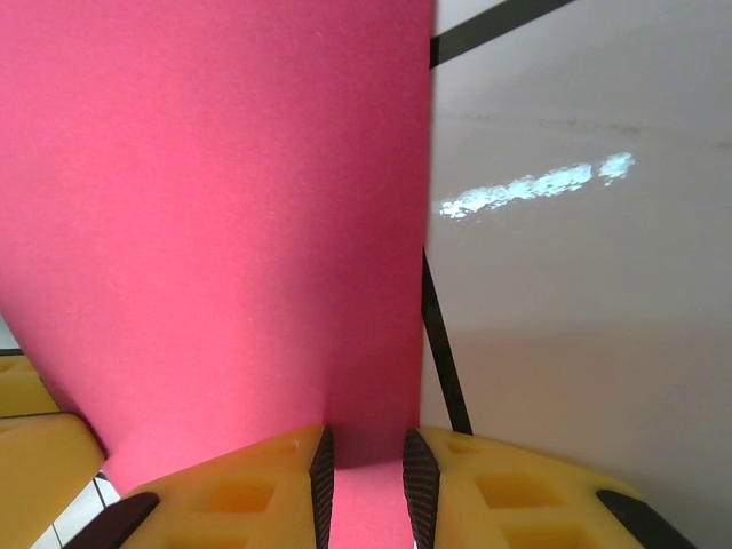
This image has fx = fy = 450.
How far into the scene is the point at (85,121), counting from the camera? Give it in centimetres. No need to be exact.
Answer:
10
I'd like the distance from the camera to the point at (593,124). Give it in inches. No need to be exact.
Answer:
2
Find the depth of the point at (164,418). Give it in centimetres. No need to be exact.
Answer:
12
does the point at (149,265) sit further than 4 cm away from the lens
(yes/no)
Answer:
yes
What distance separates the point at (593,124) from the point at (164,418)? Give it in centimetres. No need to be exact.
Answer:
12
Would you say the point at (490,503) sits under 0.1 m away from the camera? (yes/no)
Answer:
yes
